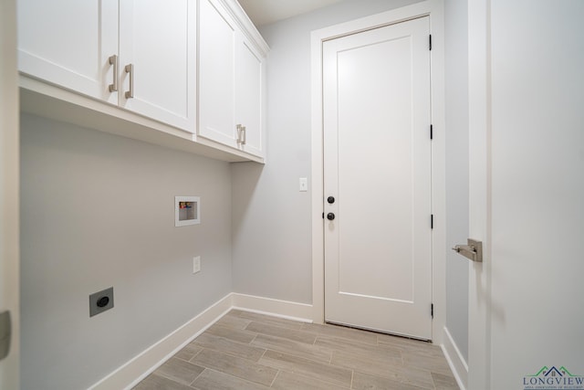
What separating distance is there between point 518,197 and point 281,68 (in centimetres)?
188

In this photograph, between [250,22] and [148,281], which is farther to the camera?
[250,22]

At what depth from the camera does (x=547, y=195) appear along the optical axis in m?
0.46

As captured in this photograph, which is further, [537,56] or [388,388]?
[388,388]

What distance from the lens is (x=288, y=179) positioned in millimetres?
1850

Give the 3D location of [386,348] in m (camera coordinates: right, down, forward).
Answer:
(0.64, 1.04, 1.42)

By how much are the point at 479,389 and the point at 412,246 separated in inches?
38.2

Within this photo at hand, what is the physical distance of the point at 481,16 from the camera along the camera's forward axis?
0.62 m

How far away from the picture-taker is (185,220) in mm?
1535

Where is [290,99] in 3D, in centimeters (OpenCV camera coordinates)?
(-1, -84, 185)

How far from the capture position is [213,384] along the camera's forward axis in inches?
44.7

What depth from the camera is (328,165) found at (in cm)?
174

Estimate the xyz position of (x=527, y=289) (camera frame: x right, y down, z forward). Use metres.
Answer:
(0.55, 0.22, 0.49)

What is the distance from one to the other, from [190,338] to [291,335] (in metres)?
0.73

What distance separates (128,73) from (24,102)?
0.34 m

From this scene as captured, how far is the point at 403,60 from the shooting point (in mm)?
1547

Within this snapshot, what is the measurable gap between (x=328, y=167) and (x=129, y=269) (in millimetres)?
1479

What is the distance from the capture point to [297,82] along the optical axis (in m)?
1.82

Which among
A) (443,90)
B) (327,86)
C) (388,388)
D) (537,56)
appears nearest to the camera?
(537,56)

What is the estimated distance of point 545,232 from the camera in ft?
1.51

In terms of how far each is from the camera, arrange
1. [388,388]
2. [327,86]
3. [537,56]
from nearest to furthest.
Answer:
[537,56], [388,388], [327,86]

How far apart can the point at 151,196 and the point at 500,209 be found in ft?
5.23

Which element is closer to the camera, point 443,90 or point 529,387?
point 529,387
